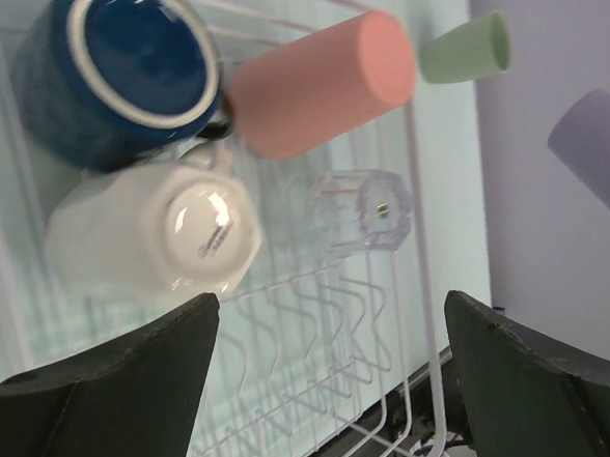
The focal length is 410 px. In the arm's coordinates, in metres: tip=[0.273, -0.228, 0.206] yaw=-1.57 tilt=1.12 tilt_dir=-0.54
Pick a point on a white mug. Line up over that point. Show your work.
White mug: at (167, 230)
Spot straight below the gripper: (229, 289)
Offset right in the image ~ -0.030 m
Offset up in the image ~ 0.027 m
Image right, in the arm's axes = (cos(yaw), sin(yaw)) = (cos(-1.57), sin(-1.57)) = (0.001, -1.000)
Image up, in the arm's axes = (-sin(yaw), cos(yaw)) = (1.000, 0.001)
Move = offset right * image right + offset up * image up = -0.030 * (0.001, -1.000) + 0.027 * (1.000, 0.001) = (0.027, 0.030) m
Goal = tip + move = (0.273, -0.228) + (0.027, 0.030) = (0.300, -0.198) m
Distance to move = sqrt(0.027**2 + 0.030**2) = 0.040 m
Lined up to begin with (within 0.02 m)? 0.040 >= 0.02, so no
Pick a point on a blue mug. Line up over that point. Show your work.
Blue mug: at (116, 78)
Spot straight below the gripper: (229, 289)
Offset right in the image ~ -0.040 m
Offset up in the image ~ 0.100 m
Image right, in the arm's axes = (cos(yaw), sin(yaw)) = (cos(-1.57), sin(-1.57)) = (0.001, -1.000)
Image up, in the arm's axes = (-sin(yaw), cos(yaw)) = (1.000, 0.001)
Move = offset right * image right + offset up * image up = -0.040 * (0.001, -1.000) + 0.100 * (1.000, 0.001) = (0.100, 0.040) m
Goal = tip + move = (0.273, -0.228) + (0.100, 0.040) = (0.373, -0.188) m
Distance to move = sqrt(0.100**2 + 0.040**2) = 0.108 m
Lined up to begin with (within 0.02 m)? 0.108 >= 0.02, so no
